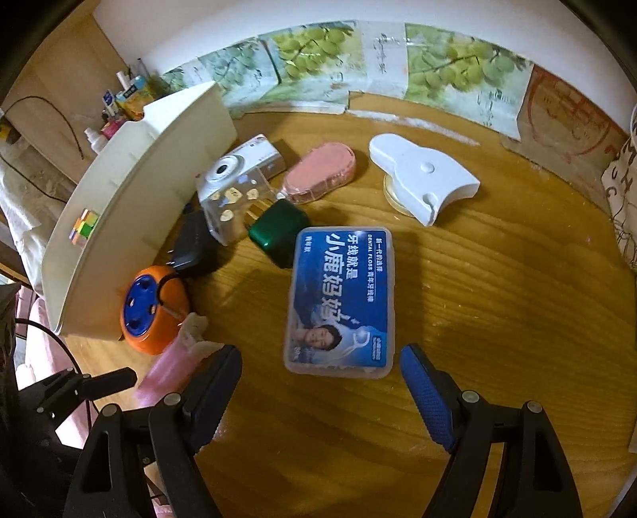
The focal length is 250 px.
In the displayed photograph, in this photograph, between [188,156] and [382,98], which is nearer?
[188,156]

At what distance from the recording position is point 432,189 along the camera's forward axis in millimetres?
142

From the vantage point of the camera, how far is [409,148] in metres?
0.156

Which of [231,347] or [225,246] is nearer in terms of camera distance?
[231,347]

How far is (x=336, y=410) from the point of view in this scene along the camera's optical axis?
14.5 cm

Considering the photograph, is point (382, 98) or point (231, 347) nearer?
point (231, 347)

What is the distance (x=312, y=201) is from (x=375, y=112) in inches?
5.95

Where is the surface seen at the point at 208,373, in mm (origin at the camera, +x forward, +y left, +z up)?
(86, 46, -37)

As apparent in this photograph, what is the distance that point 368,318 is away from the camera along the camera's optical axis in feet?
0.419

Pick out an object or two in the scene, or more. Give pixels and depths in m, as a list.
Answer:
- floss box (342, 302): 0.133 m

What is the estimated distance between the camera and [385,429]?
13.4cm

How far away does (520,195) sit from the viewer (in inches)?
6.53

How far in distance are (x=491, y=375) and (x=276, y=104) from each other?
1.277 feet

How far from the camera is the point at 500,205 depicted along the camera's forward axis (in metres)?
0.167

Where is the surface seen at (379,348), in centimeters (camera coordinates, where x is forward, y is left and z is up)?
(12.2, -3.0, -3.5)

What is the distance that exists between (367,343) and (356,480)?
0.333 ft

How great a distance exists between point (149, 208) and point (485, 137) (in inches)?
14.19

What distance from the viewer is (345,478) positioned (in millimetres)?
126
